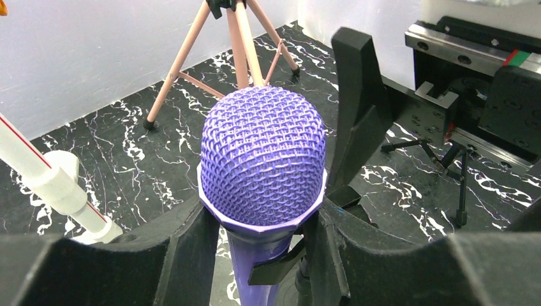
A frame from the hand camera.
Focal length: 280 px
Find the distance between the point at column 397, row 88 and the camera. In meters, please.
0.173 m
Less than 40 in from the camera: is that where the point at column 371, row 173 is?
yep
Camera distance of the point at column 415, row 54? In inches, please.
6.0 in
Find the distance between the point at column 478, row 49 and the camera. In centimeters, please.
11.6 cm
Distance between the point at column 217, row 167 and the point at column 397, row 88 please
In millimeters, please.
137 mm
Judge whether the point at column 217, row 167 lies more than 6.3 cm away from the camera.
yep
